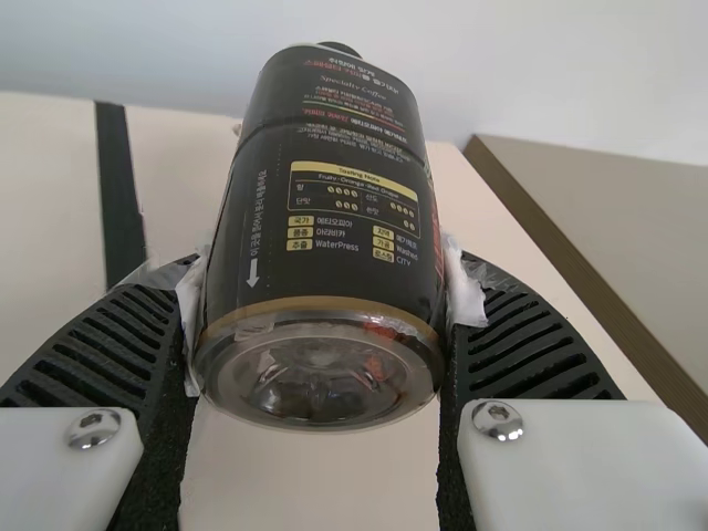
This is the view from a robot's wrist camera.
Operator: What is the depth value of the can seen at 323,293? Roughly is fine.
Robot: Estimated at 3 in.
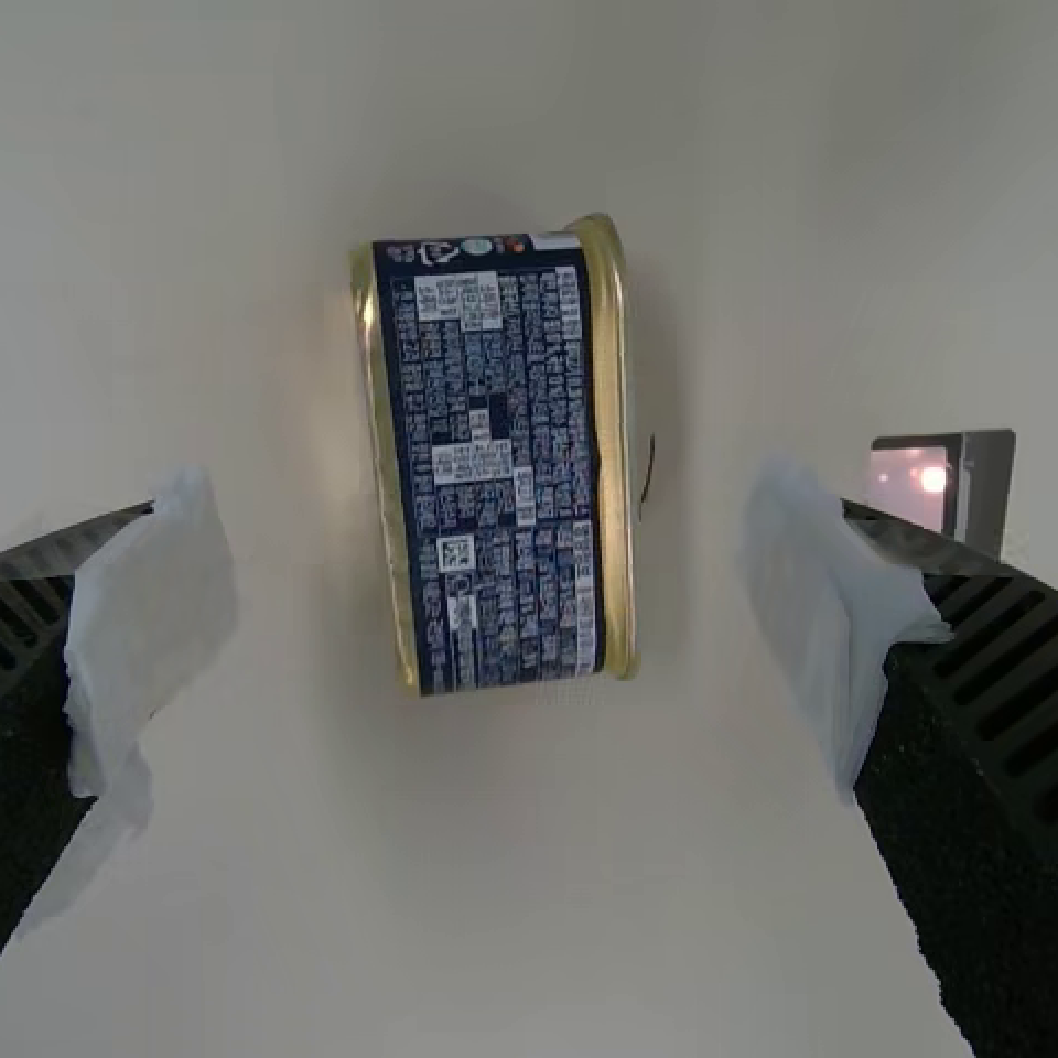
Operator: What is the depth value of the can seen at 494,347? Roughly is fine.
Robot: Estimated at 7 in.
